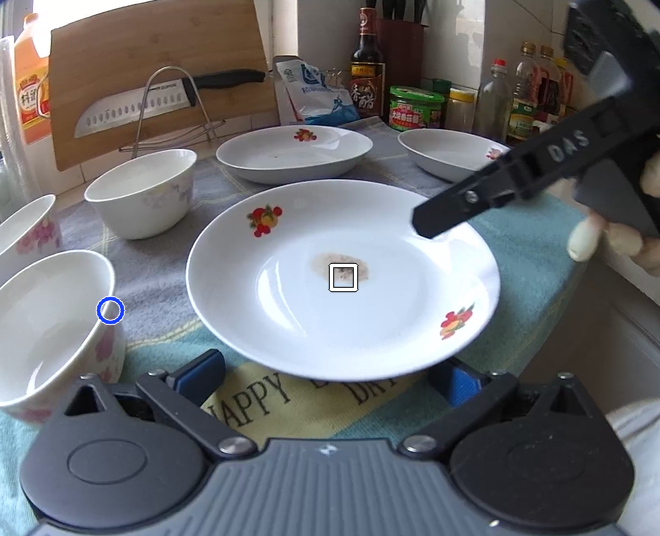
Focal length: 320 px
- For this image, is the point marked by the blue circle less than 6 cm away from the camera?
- no
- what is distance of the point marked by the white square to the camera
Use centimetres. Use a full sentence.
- Looking through the camera, the point marked by the white square is about 20.1 cm away.
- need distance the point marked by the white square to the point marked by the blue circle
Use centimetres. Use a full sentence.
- The 3D distance between the point marked by the white square and the point marked by the blue circle comes to 13.8 cm.
